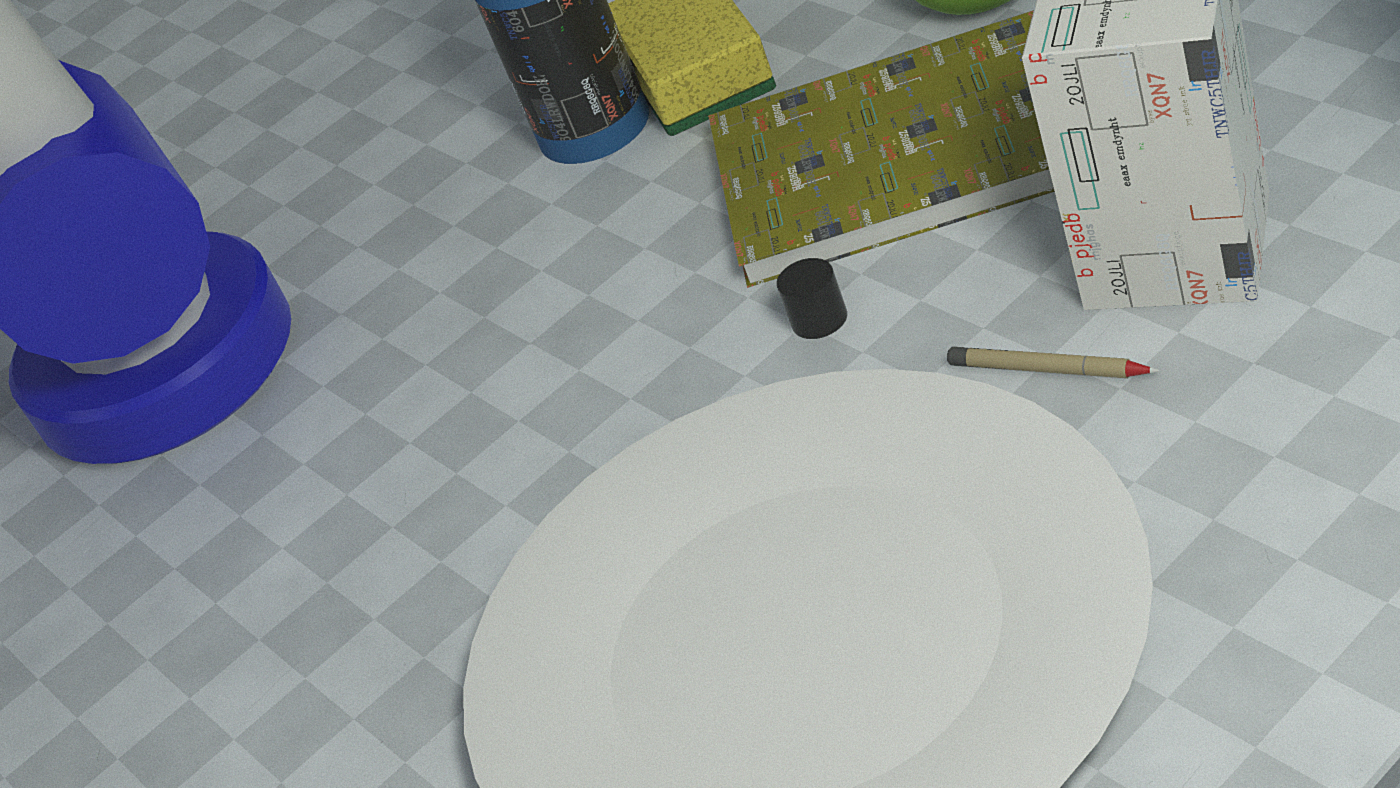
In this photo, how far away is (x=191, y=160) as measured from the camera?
3.896 ft

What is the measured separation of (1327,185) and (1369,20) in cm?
11.5

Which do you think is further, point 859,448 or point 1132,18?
point 859,448

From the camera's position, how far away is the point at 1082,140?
0.816 meters

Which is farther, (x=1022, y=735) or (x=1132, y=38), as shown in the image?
(x=1132, y=38)

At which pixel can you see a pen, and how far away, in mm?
[1046, 362], 853 mm

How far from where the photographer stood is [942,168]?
0.954 metres

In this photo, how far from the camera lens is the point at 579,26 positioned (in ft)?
3.353

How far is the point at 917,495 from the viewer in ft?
2.707

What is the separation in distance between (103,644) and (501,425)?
193 mm

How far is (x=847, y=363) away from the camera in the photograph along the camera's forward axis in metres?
0.899

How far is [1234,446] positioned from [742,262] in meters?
0.247

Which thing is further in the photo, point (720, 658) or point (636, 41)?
point (636, 41)

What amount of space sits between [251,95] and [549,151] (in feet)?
0.780

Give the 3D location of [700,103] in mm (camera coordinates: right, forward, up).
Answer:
(0, 1054, 143)

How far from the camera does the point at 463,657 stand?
84.2 cm

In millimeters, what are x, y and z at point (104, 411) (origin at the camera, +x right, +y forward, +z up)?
(-272, 978, -8)

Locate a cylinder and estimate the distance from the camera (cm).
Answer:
[812, 298], 90.2 cm

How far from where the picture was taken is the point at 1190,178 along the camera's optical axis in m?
0.816
